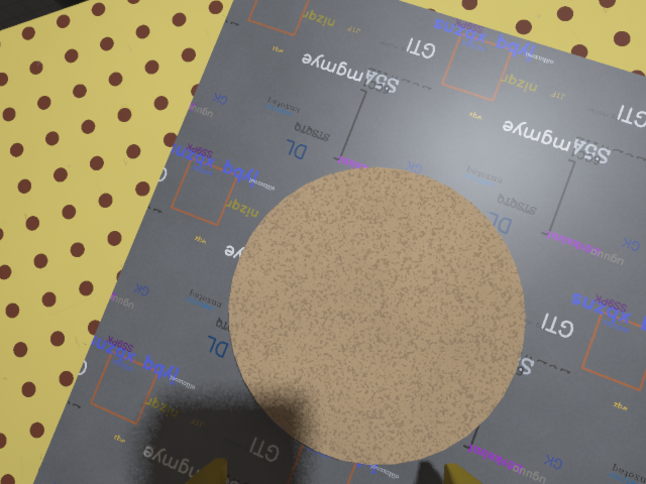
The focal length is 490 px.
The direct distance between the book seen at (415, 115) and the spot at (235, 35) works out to 65 mm.
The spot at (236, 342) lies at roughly 146 mm from the camera.
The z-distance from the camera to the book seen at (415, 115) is 152 mm.
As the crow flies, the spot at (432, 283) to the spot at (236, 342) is 61 mm.
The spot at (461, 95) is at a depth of 151 mm.
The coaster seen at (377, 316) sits 143 mm from the camera.
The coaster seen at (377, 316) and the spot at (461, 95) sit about 73 mm from each other.
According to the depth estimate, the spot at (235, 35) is 160 mm from the camera.
